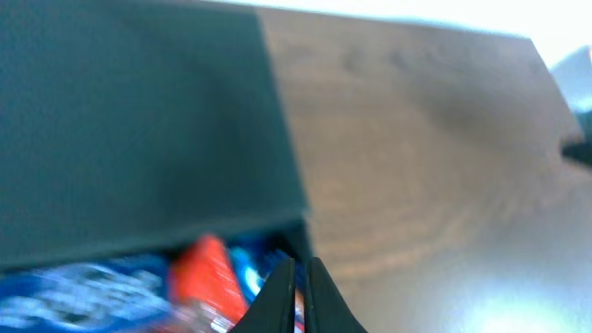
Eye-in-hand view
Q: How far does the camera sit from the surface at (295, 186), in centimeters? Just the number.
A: 22
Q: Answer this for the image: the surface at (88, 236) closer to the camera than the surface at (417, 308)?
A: Yep
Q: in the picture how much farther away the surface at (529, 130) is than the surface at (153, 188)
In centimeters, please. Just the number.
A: 36
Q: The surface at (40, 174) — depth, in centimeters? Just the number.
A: 16
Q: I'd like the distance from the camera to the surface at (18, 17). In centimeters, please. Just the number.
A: 18
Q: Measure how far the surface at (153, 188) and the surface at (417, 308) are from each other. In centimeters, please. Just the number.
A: 29
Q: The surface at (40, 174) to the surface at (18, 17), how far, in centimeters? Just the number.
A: 10
